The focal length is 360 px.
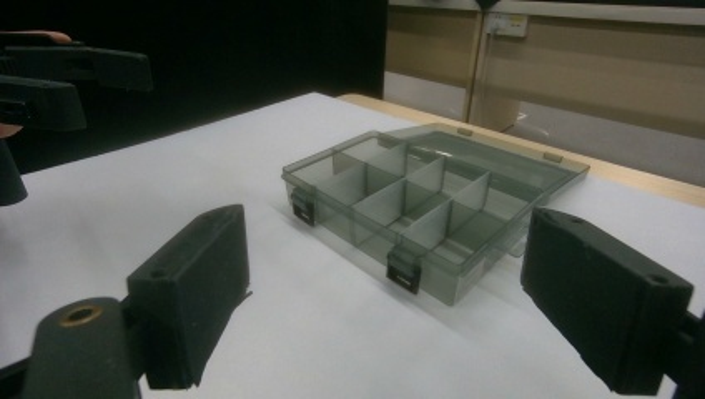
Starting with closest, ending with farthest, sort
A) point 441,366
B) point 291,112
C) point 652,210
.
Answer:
point 441,366 → point 652,210 → point 291,112

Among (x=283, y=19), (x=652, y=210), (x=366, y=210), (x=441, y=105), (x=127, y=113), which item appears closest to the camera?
(x=366, y=210)

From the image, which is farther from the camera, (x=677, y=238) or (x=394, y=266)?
(x=677, y=238)

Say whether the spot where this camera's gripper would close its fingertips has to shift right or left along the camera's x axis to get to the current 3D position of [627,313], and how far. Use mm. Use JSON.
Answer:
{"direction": "right", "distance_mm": 42}

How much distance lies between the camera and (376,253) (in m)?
0.282

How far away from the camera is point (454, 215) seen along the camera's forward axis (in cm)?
29.2

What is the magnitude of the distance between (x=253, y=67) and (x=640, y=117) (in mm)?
934

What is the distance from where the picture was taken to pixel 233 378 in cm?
21.0

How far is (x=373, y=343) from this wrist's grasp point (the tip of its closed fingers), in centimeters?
14.1

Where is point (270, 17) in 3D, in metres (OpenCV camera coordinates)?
(-0.186, -0.424, 0.831)

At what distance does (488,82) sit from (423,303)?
120.4cm

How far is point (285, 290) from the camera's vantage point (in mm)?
267

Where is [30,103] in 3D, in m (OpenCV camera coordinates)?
(-0.164, -0.050, 0.184)

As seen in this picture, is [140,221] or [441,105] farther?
[441,105]

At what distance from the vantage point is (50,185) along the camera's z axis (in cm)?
41.1

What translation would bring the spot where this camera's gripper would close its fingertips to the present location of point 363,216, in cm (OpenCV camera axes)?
(0.0, 0.4, 15.6)

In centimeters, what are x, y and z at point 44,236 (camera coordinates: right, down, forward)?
(-28.4, 3.3, 33.1)

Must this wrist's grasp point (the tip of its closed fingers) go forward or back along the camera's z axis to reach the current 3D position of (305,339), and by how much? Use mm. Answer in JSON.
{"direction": "forward", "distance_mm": 117}

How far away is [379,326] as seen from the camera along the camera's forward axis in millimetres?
237

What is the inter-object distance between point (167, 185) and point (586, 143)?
2.032 m

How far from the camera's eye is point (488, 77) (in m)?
1.258

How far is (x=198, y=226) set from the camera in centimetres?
7.9

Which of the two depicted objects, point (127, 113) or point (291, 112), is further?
point (127, 113)

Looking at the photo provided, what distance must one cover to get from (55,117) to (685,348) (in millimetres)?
256

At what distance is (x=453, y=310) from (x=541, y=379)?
0.064 m

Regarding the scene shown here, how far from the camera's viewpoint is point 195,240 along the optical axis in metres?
0.073

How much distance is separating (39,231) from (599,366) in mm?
435
